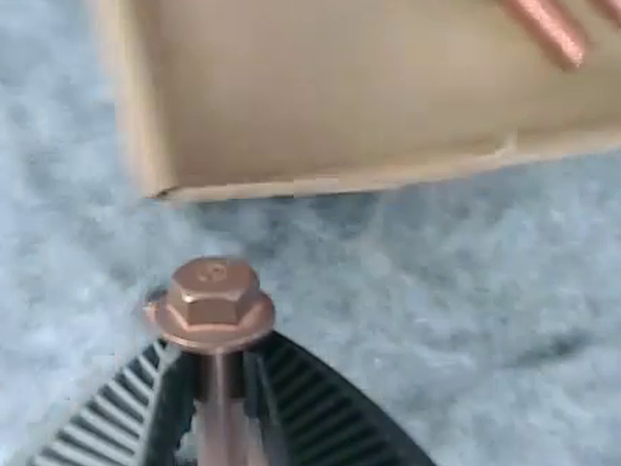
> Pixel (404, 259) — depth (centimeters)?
16.3 cm
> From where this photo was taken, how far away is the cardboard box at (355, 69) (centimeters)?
16.1 cm
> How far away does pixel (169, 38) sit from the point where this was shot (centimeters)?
15.8 cm
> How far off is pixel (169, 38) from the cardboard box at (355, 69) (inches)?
1.8 in
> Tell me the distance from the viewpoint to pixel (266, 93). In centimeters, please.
16.0 cm
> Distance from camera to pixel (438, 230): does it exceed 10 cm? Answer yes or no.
yes
